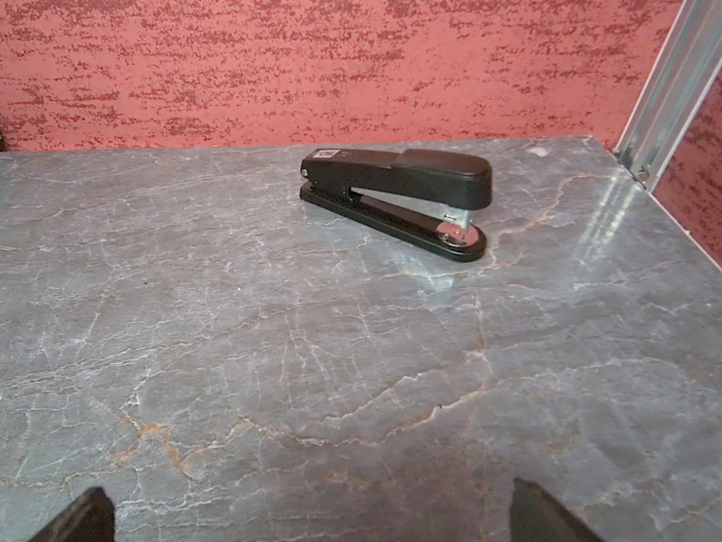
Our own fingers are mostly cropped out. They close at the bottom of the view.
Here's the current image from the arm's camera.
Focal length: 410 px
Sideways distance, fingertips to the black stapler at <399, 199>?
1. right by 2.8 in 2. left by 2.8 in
1.
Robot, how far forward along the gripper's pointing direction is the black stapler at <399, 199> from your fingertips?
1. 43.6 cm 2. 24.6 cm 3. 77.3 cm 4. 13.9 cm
2.
